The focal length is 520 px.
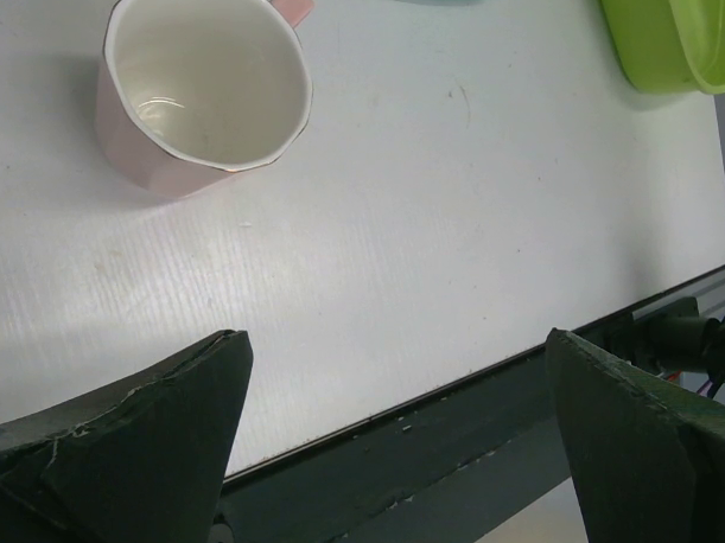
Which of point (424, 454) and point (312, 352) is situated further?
point (424, 454)

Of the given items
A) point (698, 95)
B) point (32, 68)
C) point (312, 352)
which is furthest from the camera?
point (698, 95)

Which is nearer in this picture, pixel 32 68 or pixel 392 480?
pixel 32 68

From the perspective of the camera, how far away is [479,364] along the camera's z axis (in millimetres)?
431

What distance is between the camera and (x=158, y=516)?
0.10 metres

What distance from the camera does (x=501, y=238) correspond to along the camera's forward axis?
0.45 metres

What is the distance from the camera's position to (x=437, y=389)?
0.41m

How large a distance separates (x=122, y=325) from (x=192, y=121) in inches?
4.99

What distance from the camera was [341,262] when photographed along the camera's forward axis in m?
0.37

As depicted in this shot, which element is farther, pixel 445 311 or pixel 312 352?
pixel 445 311

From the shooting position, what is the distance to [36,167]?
10.95 inches

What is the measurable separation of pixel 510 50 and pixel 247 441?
399 millimetres

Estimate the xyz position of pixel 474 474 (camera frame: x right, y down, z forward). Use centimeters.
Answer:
(9.4, 17.1, 42.3)

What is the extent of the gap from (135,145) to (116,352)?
12.8 cm

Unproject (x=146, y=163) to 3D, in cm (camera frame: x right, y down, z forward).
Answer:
(-9.6, -4.8, 23.6)

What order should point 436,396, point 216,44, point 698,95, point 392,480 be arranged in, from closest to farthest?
point 216,44
point 392,480
point 436,396
point 698,95

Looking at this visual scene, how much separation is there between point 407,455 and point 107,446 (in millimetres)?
336

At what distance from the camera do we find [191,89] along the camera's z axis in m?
0.31

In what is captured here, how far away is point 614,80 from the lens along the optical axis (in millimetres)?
552

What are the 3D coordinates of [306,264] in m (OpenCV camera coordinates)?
(-0.037, -0.004, 0.354)

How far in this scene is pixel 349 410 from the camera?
0.37 m

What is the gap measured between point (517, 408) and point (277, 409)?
0.23 metres

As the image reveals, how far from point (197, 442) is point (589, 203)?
0.50 meters
